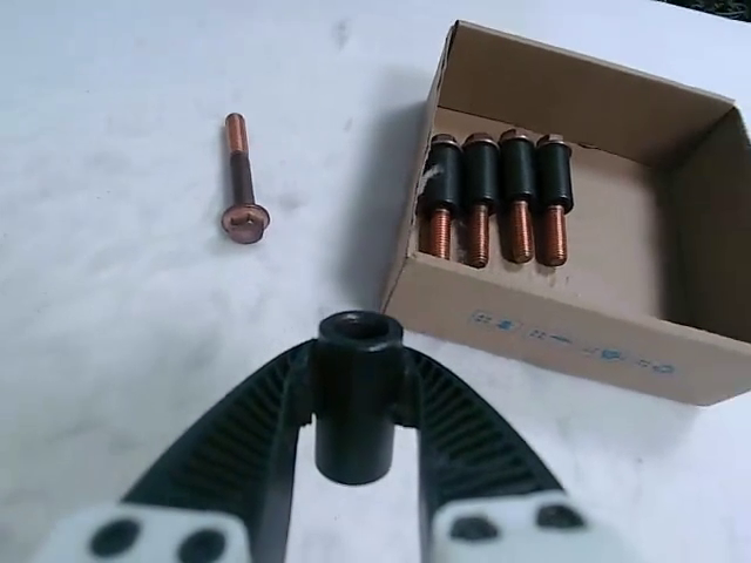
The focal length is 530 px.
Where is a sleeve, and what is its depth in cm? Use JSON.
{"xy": [354, 411], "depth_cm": 12.3}
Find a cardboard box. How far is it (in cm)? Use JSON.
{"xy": [552, 340], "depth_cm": 20.7}
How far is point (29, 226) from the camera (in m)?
0.222
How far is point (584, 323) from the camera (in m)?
0.193
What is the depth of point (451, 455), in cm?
9.4
